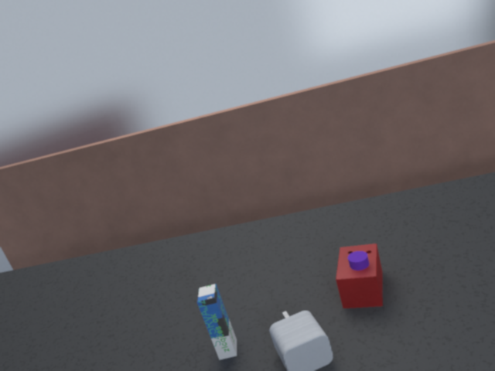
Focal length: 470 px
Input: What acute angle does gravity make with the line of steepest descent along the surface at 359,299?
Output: 0°.
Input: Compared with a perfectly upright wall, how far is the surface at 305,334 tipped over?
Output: 90°.
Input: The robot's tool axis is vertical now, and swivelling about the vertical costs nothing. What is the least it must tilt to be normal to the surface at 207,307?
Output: 90°.
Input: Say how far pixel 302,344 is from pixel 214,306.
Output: 3.6 in.
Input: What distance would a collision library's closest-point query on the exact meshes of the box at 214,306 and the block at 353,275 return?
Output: 4.6 in.
